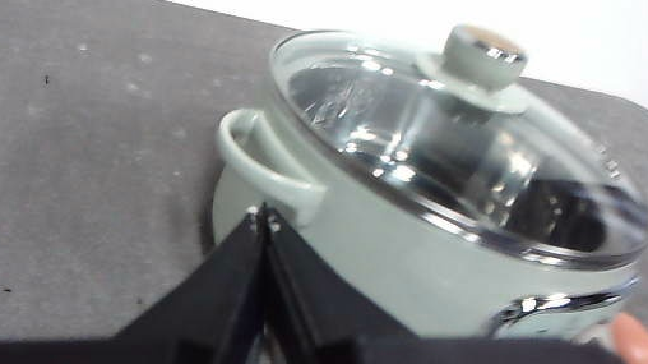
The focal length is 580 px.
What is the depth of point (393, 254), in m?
0.27
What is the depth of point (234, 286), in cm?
9.4
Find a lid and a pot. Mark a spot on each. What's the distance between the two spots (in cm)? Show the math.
Lid: pixel (518, 192), depth ≈ 42.3 cm
Pot: pixel (408, 160), depth ≈ 45.0 cm
Difference across the image ≈ 7.6 cm
Depth difference = 45.0 - 42.3 = 2.7 cm
Total distance = √(difference across the image² + depth difference²) = √(7.6² + 2.7²) = 8.1 cm
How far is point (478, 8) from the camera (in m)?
0.93
